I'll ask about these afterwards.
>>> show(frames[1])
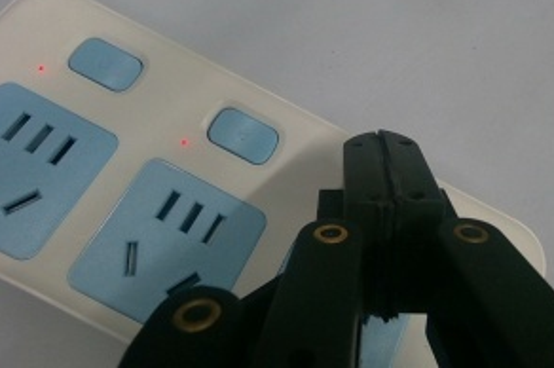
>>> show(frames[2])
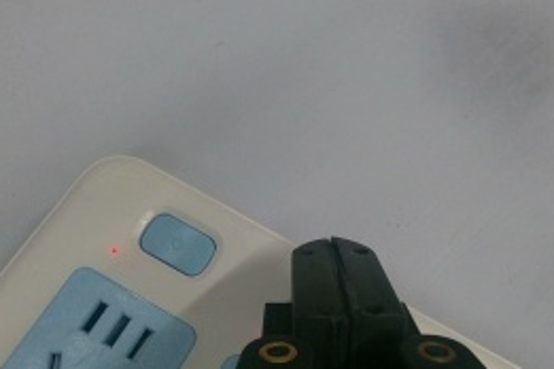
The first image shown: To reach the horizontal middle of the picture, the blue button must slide right.
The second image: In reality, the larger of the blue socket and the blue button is the blue socket.
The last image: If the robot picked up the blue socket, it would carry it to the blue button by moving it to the right in the frame.
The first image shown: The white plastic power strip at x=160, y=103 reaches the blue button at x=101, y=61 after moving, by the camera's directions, 1.6 centimeters left, 1.1 centimeters up and 0.1 centimeters forward.
